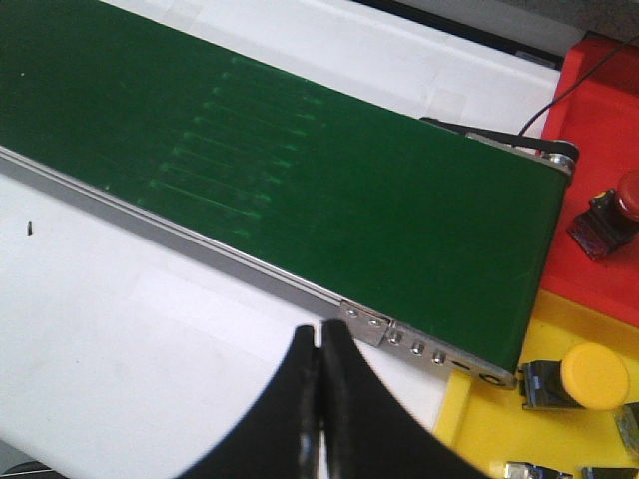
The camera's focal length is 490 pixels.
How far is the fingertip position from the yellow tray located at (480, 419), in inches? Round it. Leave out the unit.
11

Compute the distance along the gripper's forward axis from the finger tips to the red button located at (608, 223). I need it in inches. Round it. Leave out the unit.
9

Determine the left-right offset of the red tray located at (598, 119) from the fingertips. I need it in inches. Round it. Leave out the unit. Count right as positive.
+10

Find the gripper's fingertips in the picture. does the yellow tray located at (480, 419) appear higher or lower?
lower

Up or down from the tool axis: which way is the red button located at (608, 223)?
down

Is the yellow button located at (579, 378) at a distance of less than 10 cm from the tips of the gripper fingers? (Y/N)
N

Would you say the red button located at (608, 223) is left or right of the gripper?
right

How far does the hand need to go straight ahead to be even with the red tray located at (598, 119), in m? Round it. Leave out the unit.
0.35

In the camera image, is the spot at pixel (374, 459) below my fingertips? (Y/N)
Y

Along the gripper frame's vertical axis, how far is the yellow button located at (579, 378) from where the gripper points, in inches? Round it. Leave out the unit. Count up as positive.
-4

